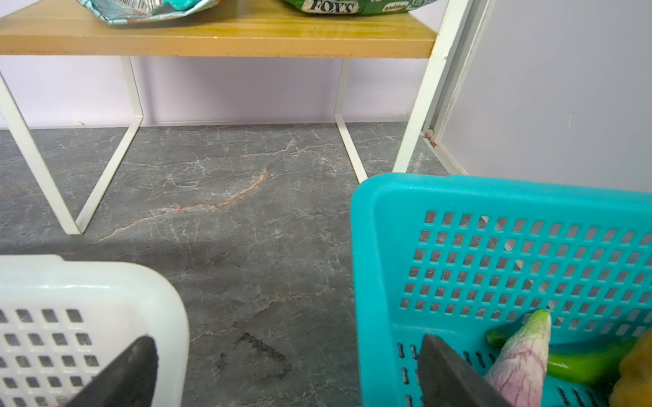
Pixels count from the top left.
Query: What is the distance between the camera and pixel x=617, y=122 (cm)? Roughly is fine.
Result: 29
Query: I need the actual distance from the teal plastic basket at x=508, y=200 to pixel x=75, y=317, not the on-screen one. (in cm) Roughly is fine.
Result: 23
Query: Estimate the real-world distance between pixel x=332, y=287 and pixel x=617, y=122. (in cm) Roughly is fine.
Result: 28
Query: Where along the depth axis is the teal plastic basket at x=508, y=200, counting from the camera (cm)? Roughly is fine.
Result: 20
